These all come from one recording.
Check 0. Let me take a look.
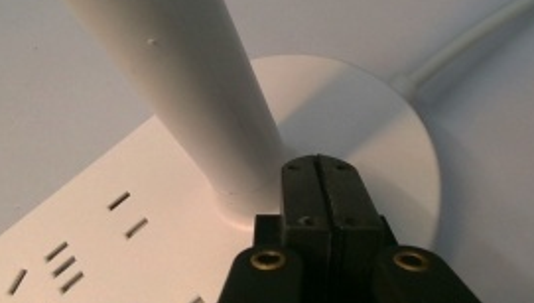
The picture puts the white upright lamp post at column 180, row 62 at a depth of 0.071 m.
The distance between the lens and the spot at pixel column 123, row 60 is 0.071 m.
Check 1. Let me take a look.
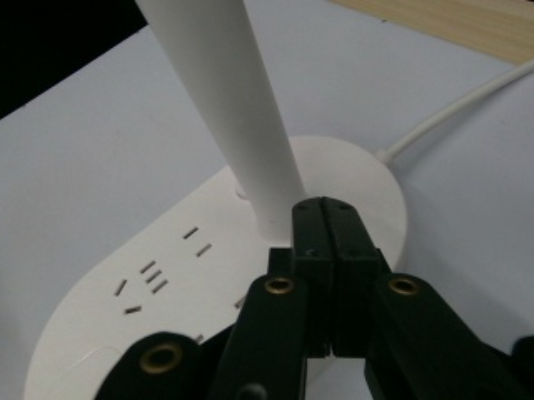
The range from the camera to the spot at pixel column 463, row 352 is 0.052 m.
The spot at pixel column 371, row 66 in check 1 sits 0.247 m from the camera.
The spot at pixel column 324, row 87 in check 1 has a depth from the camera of 0.248 m.
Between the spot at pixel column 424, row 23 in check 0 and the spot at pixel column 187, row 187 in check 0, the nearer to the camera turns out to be the spot at pixel column 187, row 187 in check 0.
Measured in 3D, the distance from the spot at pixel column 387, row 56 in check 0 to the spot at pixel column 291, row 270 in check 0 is 0.134 m.
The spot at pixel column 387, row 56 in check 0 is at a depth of 0.177 m.
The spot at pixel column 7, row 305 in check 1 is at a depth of 0.219 m.
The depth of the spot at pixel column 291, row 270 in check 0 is 0.065 m.
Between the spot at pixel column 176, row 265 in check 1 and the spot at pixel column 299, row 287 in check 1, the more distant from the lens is the spot at pixel column 176, row 265 in check 1.
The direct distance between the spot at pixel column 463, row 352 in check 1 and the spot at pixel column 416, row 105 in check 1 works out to 0.193 m.
